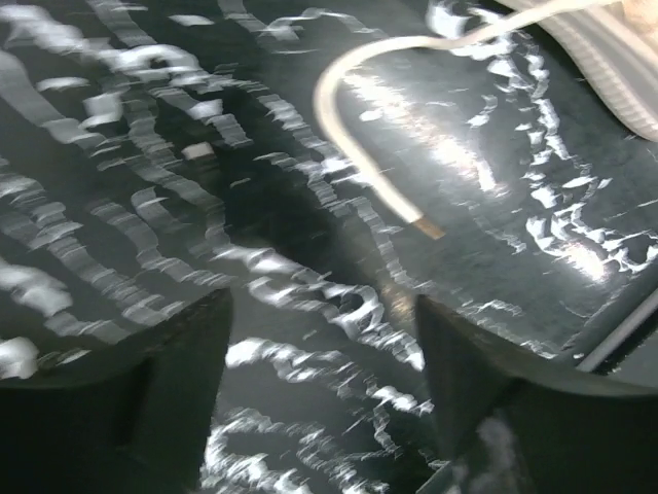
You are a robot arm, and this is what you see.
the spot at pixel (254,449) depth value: 27.2 cm
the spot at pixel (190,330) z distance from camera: 10.1 cm
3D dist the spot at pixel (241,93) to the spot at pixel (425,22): 9.5 cm
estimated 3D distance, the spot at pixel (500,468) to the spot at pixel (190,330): 7.5 cm
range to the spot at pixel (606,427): 4.8 cm
